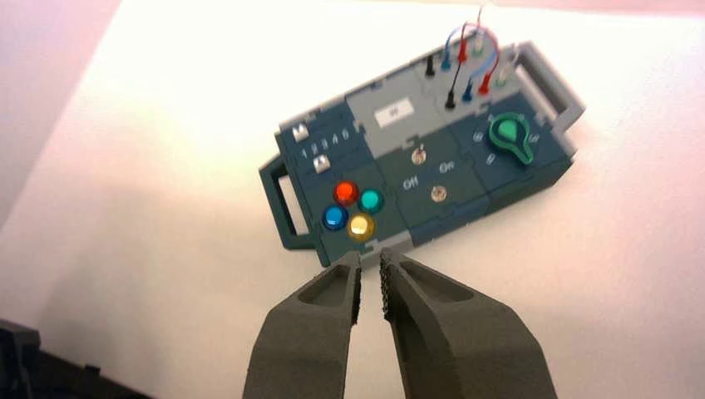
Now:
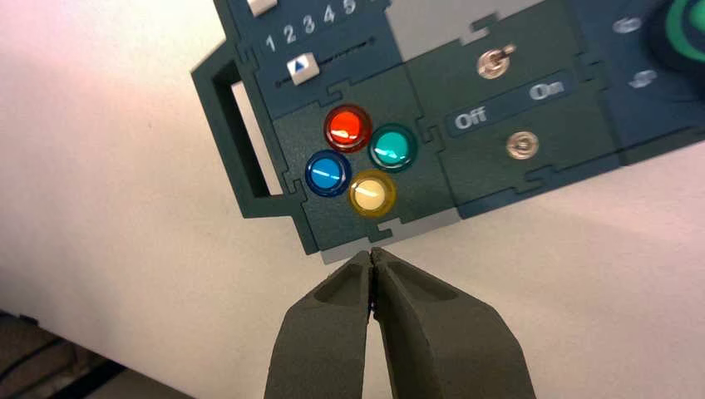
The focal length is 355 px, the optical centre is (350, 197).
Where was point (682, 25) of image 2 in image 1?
[494, 133]
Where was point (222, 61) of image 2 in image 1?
[277, 164]
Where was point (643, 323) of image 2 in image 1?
[550, 318]
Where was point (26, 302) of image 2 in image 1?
[94, 353]
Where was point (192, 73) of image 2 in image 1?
[260, 170]
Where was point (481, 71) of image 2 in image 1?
[414, 161]
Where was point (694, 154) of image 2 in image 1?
[549, 206]
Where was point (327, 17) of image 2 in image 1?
[334, 141]
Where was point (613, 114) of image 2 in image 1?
[480, 175]
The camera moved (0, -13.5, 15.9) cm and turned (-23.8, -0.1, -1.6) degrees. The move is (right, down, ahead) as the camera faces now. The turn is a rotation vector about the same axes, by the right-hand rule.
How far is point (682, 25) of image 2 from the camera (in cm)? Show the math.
Same point in image 1: (494, 133)
Lens distortion: small
Without the rotation = (494, 133) rotated by (23.8, 0.1, 1.6) degrees = (526, -37)
Shift in x = 526 - 682 = -156 px
Pixels from centre = 526 - 350 = 176 px
Depth = (focal length · move right - pixels from centre · move ahead) / shift = (355 · 0 - 176 · 15.9) / (-156) = (0 - 2798.4) / (-156) = -2798.4 / (-156) = 17.9 cm
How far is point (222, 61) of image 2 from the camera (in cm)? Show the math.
Same point in image 1: (277, 164)
Lens distortion: small
Without the rotation = (277, 164) rotated by (23.8, 0.1, 1.6) degrees = (271, -3)
Shift in y = -3 - 61 = -64 px
Pixels from centre = -3 - 197 = -200 px
Depth = (focal length · move down - pixels from centre · move ahead) / shift = (355 · (-13.5) - (-200) · 15.9) / (-64) = (-4792.5 - (-3180)) / (-64) = -1612.5 / (-64) = 25.2 cm
